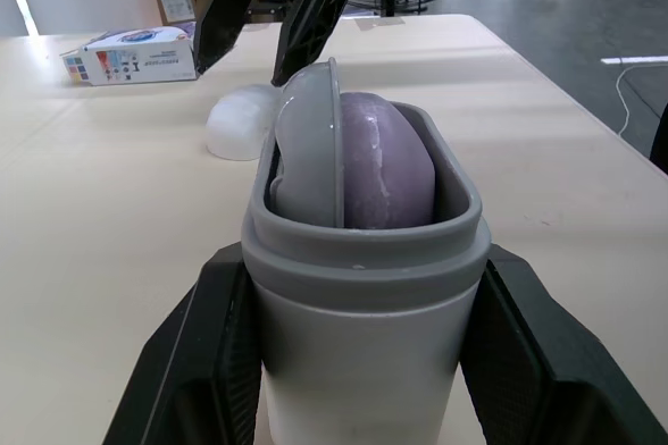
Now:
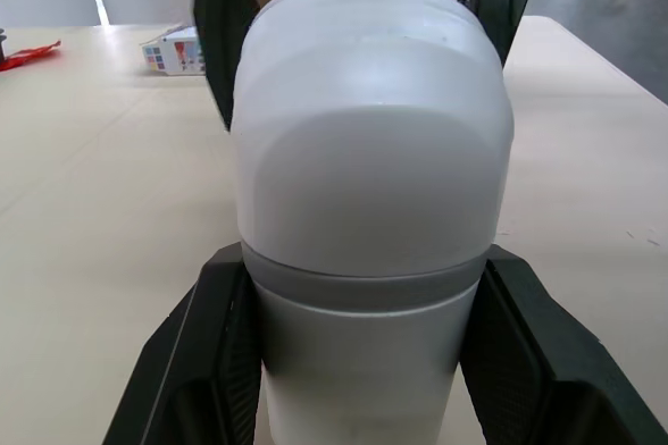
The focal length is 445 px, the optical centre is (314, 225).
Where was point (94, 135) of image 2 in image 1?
[9, 151]
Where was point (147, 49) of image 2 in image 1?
[67, 59]
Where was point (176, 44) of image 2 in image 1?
[98, 54]
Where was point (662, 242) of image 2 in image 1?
[575, 224]
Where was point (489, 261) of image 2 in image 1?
on the gripper
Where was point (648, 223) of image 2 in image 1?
[563, 207]
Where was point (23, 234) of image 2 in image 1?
out of view
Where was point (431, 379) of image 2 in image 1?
on the gripper
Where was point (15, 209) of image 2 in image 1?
out of view
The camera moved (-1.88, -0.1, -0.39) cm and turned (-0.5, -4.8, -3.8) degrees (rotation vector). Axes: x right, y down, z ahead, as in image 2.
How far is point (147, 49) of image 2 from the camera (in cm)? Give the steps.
Same point in image 1: (67, 59)
Lens distortion: small
Corrected for the turn = (67, 59) rotated by (0.5, 4.8, 3.8) degrees = (124, 47)
Disparity in x = 124 - 147 = -23 px
Pixels from centre = 124 - 314 = -190 px
Depth = (focal length · move right - pixels from centre · move ahead) / disparity = (445 · (-1.88) - (-190) · (-0.39)) / (-23) = (-836.6 - 74.1) / (-23) = -910.7 / (-23) = 39.6 cm
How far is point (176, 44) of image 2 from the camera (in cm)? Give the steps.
Same point in image 1: (98, 54)
Lens distortion: small
Corrected for the turn = (98, 54) rotated by (0.5, 4.8, 3.8) degrees = (153, 43)
Disparity in x = 153 - 176 = -23 px
Pixels from centre = 153 - 314 = -161 px
Depth = (focal length · move right - pixels from centre · move ahead) / disparity = (445 · (-1.88) - (-161) · (-0.39)) / (-23) = (-836.6 - 62.79) / (-23) = -899.39 / (-23) = 39.1 cm
